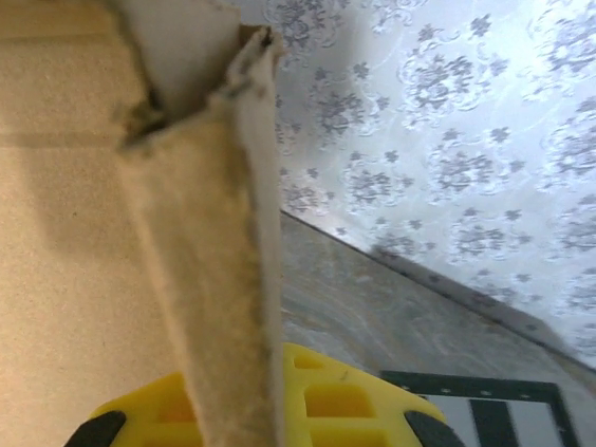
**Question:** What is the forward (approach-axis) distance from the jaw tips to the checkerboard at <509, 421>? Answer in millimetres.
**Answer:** 177 millimetres.

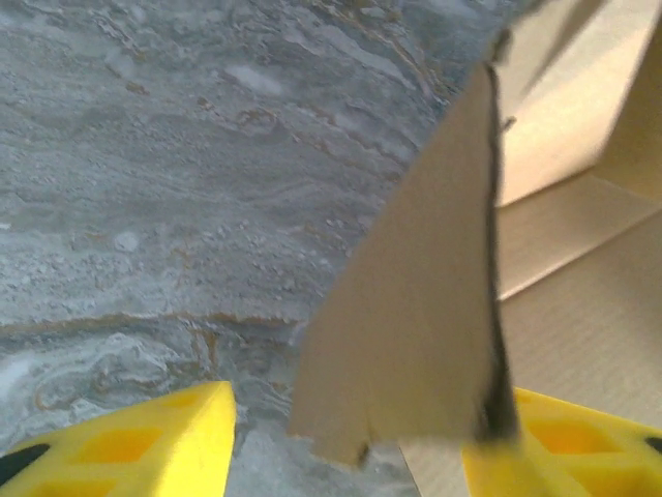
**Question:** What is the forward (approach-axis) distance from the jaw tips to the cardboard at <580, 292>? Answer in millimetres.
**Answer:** 157 millimetres.

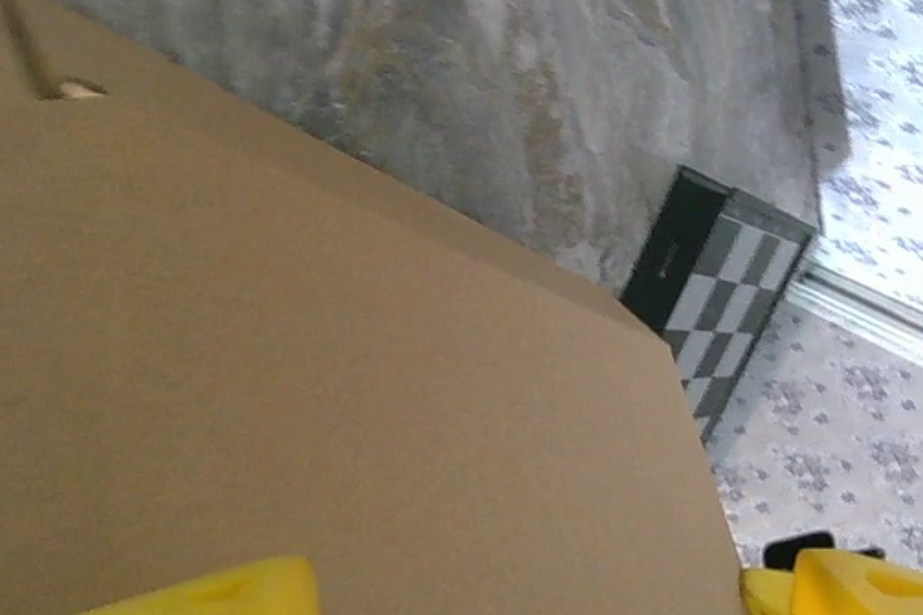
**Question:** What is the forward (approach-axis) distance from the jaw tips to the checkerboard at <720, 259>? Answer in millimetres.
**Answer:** 379 millimetres.

